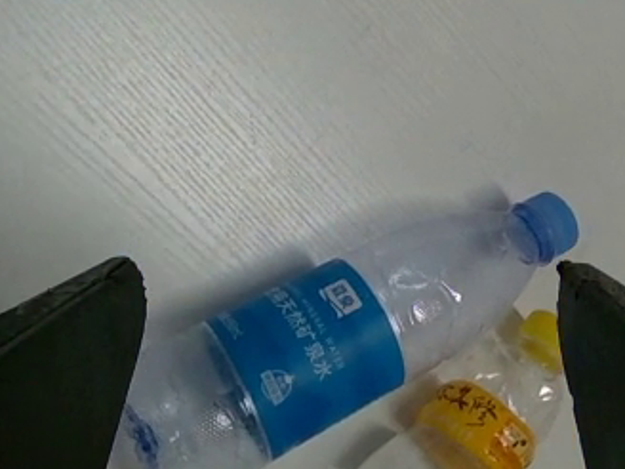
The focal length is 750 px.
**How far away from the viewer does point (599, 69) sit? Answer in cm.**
Depth: 41 cm.

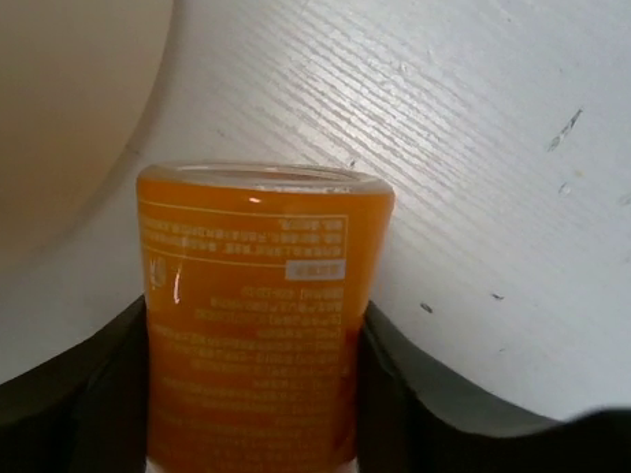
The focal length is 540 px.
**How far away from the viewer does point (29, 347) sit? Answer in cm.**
Depth: 17 cm.

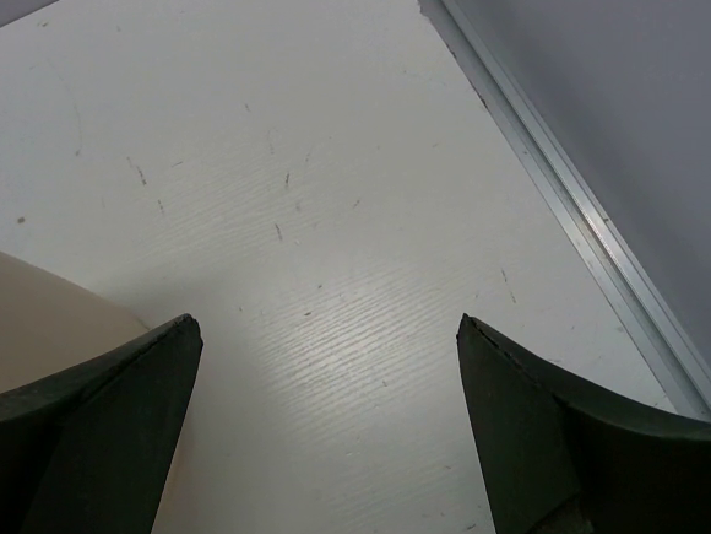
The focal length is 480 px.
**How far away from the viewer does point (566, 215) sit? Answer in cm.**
Depth: 36 cm.

